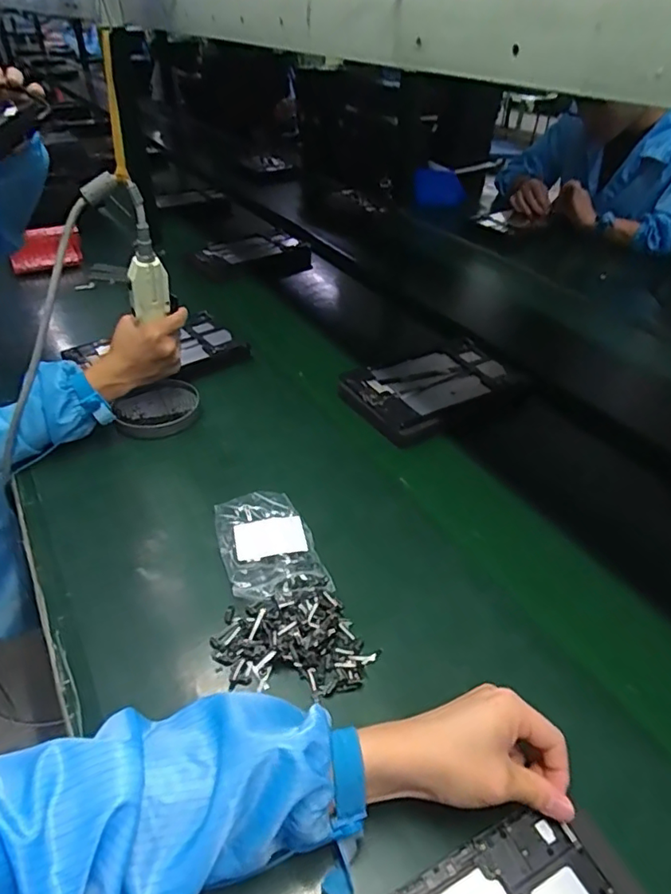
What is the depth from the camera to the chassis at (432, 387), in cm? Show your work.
Edge pixels: (357, 413), (513, 370)
Real span parallel to the image plane ≈ 23.7 cm
Span in pixels = √((513 − 357)² + (413 − 370)²) = 162 px
Focal length ≈ 560 px
Depth = focal length × real span ÷ span in pixels = 560 × 23.7 ÷ 162 = 81.9 cm
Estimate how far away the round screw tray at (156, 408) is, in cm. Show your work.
Edge pixels: (117, 426), (199, 396)
Real span parallel to the image plane ≈ 11.9 cm
Span in pixels = √((199 − 117)² + (426 − 396)²) = 87 px
Depth = focal length × real span ÷ span in pixels = 560 × 11.9 ÷ 87 = 76.6 cm
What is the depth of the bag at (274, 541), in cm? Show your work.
Edge pixels: (253, 492), (287, 595)
Real span parallel to the image plane ≈ 11.3 cm
Span in pixels = √((287 − 253)² + (595 − 492)²) = 108 px
Depth = focal length × real span ÷ span in pixels = 560 × 11.3 ÷ 108 = 58.6 cm
